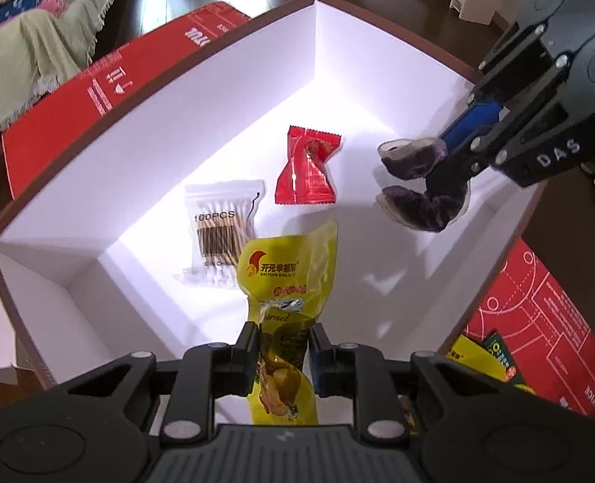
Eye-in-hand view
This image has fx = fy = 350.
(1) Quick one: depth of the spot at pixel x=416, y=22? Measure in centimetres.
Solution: approximately 157.8 cm
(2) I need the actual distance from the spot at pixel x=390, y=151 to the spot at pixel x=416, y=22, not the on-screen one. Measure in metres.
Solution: approximately 1.908 m
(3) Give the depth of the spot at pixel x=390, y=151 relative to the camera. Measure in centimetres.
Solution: approximately 19.7 cm
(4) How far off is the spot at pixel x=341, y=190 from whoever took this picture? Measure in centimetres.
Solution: approximately 30.6 cm
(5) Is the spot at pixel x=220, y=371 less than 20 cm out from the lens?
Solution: yes
